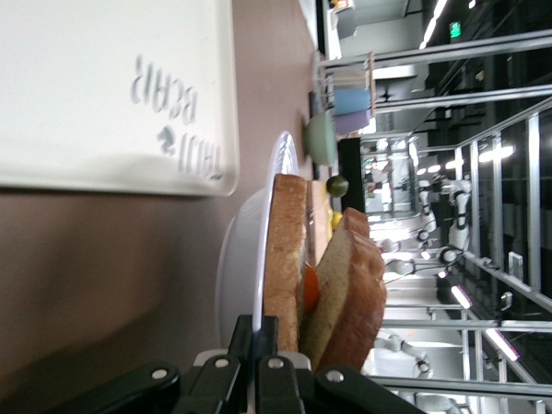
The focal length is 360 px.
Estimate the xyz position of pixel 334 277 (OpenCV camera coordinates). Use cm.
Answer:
(3.4, 4.1, 20.4)

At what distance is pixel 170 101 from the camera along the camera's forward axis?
9.88 inches

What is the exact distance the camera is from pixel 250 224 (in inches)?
7.53

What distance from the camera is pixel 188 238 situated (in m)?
0.262

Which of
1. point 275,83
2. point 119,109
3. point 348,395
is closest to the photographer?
point 348,395

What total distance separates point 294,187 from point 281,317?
0.078 m

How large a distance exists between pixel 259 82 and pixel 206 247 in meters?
0.280

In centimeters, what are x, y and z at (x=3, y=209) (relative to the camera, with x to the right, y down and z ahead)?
(-10.0, 0.1, 13.1)

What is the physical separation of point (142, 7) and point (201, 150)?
10.7 centimetres

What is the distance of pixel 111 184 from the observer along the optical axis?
0.182 meters

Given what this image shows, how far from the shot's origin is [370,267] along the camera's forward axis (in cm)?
19.3

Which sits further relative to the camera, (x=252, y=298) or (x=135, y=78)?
(x=135, y=78)

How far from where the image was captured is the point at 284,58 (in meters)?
0.651

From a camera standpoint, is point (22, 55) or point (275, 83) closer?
point (22, 55)

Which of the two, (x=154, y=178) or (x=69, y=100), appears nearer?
(x=69, y=100)

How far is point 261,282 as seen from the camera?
0.156 meters

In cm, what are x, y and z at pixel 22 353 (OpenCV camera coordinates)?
(-9.6, 5.6, 13.4)

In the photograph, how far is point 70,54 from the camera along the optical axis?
0.545ft

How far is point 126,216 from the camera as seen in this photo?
197 millimetres

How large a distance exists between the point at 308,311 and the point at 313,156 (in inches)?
26.18

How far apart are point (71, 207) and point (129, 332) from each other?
0.247ft

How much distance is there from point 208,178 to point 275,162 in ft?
0.356

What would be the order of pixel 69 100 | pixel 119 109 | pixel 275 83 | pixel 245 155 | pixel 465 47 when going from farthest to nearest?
pixel 465 47 > pixel 275 83 > pixel 245 155 > pixel 119 109 > pixel 69 100
